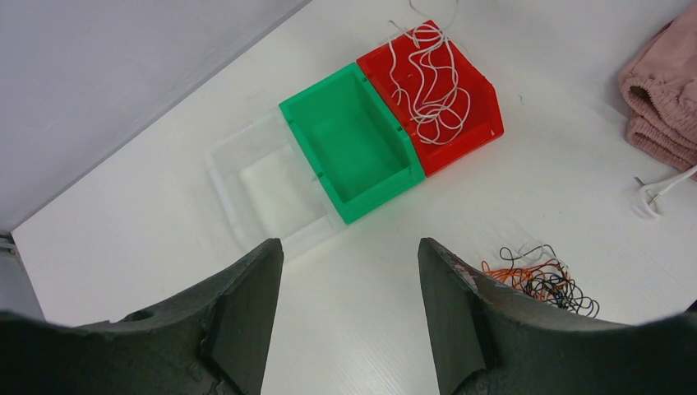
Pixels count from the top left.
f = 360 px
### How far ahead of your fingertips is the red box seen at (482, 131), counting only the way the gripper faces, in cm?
Still 27.9 cm.

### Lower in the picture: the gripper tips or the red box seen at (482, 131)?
The gripper tips are lower in the picture.

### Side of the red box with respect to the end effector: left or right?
Looks like right.

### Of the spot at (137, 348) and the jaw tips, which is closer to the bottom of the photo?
The spot at (137, 348) is closer to the bottom edge than the jaw tips.

